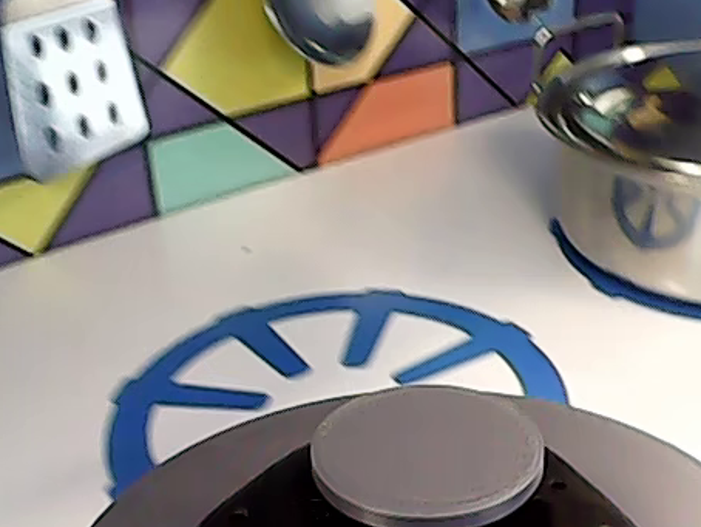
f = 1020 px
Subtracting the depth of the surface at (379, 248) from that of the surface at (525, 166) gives 48 mm.
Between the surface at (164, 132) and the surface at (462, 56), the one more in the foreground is the surface at (164, 132).
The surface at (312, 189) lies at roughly 342 mm from the camera.
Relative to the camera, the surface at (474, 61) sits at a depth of 376 mm.
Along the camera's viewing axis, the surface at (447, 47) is 366 mm out.
